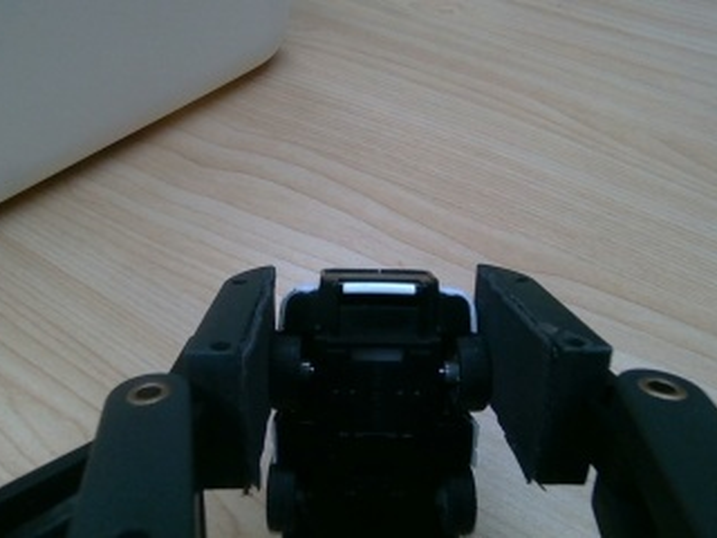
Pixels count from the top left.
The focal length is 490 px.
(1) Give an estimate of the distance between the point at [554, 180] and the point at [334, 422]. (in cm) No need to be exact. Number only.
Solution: 17
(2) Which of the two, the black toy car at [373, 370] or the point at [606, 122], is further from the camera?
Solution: point at [606, 122]
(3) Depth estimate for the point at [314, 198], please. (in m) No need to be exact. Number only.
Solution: 0.20
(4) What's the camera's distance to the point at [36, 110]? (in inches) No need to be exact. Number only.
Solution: 6
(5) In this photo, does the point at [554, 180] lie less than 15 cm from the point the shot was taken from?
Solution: No
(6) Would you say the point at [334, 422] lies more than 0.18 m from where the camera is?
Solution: No
